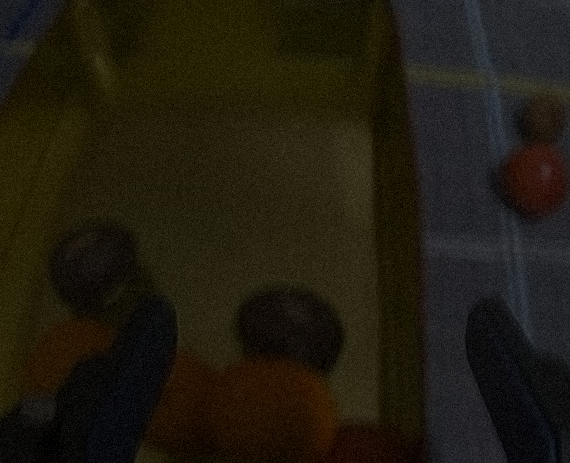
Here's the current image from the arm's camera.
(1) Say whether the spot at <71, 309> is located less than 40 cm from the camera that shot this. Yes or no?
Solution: yes
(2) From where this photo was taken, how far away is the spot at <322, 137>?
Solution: ~25.7 cm
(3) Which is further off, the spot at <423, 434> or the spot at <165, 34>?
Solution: the spot at <165, 34>
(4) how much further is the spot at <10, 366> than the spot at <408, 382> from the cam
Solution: ~2.9 cm
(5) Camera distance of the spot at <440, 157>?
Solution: ~25.1 cm
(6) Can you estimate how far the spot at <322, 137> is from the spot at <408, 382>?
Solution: ~13.5 cm
